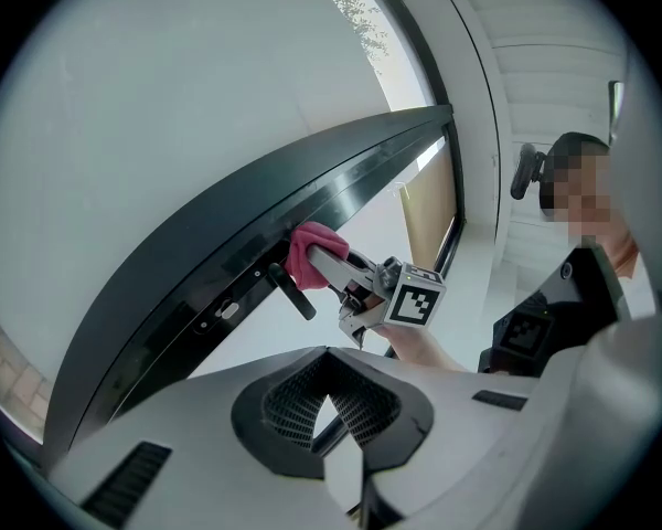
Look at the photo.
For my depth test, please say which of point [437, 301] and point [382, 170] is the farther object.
point [382, 170]

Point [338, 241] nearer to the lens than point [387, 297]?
no

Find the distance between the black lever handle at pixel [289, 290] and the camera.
24.4 cm

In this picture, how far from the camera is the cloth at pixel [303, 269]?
23.1 cm

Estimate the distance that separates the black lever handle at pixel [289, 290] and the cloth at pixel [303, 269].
4.2 cm

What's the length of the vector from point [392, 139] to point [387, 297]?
41.1 cm

